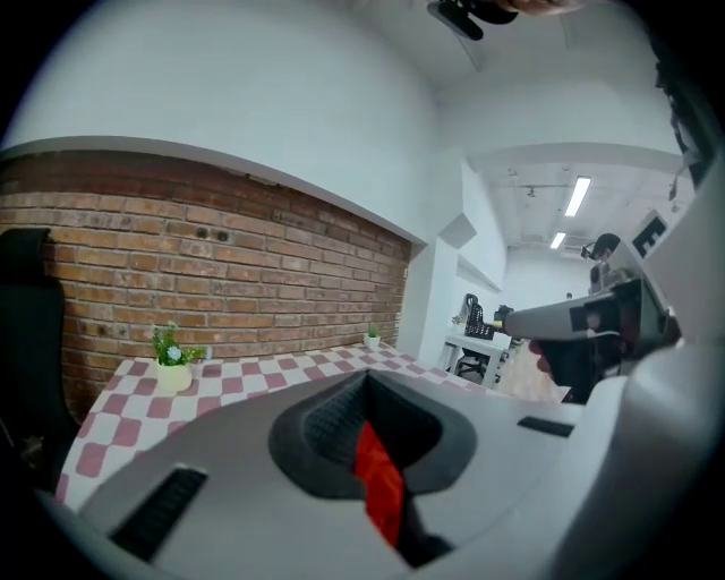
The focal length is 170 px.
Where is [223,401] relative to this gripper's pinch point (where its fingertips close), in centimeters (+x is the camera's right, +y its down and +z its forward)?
(-37.7, 24.4, 21.6)

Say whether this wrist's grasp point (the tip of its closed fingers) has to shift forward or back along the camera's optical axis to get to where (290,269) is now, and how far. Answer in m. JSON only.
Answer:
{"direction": "forward", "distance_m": 0.547}

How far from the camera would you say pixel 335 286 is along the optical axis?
0.812 metres

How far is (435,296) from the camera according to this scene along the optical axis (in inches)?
43.43

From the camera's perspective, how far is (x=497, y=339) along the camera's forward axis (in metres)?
1.380

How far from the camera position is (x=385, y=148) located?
0.717 metres

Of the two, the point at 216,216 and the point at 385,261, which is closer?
the point at 216,216

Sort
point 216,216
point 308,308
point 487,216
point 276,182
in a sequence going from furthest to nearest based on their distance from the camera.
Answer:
point 487,216
point 308,308
point 276,182
point 216,216

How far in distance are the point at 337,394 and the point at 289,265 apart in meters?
0.656

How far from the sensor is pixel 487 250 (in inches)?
91.74

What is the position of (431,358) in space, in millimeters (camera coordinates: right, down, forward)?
(512, 529, 1196)

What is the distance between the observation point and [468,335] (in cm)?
141.1

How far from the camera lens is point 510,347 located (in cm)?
347.3

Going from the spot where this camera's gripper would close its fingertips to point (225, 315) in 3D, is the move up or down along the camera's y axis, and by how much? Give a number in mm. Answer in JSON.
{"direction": "down", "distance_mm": 41}

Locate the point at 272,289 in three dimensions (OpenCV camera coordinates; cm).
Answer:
(-35.4, 0.2, 61.8)

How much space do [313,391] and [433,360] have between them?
1.388 metres

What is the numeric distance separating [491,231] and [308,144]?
3137 mm

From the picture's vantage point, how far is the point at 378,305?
1.033m

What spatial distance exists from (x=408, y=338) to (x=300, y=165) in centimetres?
113.3

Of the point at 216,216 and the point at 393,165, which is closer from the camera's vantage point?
the point at 216,216

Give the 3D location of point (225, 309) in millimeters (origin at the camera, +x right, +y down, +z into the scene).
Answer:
(-489, 74, 510)

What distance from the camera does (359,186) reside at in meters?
0.654

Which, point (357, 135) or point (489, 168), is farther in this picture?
point (489, 168)

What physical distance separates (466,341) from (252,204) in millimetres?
1660

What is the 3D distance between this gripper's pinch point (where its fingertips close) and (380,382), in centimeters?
1.6

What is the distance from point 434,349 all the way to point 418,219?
941mm

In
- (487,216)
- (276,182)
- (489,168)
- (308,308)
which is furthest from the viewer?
(487,216)
